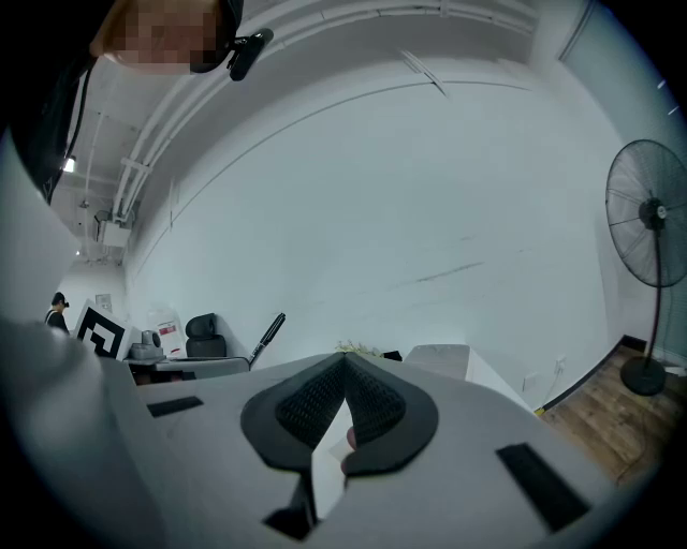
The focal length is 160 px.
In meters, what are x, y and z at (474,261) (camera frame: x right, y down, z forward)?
(0.543, -0.053, 0.569)

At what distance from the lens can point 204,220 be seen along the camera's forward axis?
0.974 metres

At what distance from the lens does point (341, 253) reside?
712 mm

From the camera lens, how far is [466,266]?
57.9cm

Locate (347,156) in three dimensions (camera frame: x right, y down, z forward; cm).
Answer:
(1.2, -58.2, 69.4)

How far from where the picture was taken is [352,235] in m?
0.698

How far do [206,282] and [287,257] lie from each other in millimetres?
756

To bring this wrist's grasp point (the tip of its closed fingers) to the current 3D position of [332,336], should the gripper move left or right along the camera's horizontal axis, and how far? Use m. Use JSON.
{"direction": "left", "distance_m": 0.052}

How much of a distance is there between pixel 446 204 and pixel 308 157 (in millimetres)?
721

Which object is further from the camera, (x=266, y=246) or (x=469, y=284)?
(x=266, y=246)

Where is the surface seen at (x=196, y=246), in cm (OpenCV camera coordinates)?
(-116.2, -21.9, 100.1)

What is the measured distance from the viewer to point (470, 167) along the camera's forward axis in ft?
1.807

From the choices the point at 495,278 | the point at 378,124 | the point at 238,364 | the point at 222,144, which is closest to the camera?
the point at 238,364

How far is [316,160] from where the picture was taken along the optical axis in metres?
0.734

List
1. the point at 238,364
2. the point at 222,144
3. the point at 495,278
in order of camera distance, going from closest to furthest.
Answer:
the point at 238,364
the point at 495,278
the point at 222,144

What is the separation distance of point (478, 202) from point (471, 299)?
426 mm

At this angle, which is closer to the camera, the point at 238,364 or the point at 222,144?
the point at 238,364

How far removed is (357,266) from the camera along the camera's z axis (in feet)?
2.280

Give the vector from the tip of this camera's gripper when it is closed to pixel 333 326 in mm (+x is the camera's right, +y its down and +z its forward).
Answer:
(-46, 191, 620)

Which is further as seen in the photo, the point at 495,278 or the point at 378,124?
the point at 378,124

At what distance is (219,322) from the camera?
0.940m

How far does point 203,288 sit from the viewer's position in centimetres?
98.4

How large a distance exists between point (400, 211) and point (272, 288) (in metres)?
0.730

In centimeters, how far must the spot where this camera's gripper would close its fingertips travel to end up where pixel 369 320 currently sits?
60.8

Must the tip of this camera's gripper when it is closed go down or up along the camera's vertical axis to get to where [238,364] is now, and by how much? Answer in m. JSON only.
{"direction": "down", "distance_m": 0.052}

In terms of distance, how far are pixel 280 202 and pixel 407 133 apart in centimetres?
73.7

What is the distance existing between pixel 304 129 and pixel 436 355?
1.271 meters
